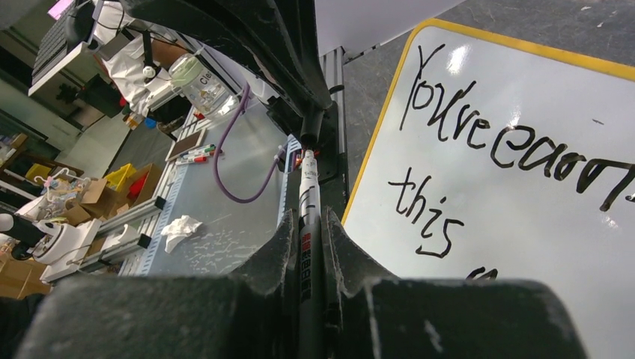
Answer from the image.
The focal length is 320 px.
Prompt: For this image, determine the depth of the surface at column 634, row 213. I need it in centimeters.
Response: 15.4 cm

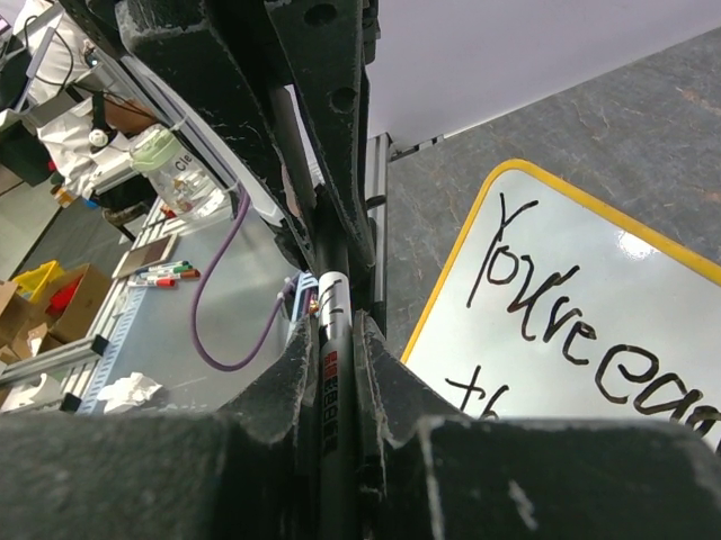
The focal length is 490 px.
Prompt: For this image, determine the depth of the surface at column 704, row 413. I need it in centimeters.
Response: 19.4 cm

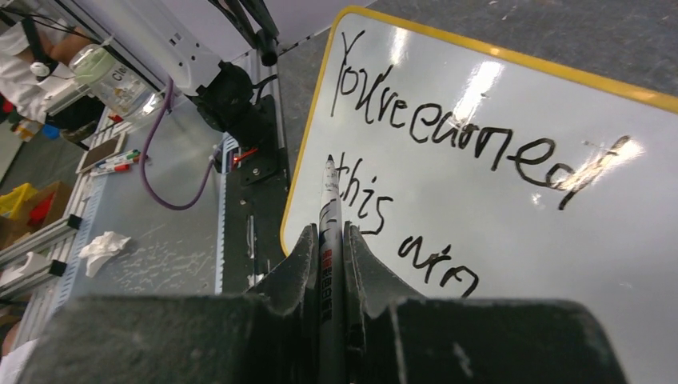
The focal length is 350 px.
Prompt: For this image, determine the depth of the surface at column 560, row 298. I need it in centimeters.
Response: 18.5 cm

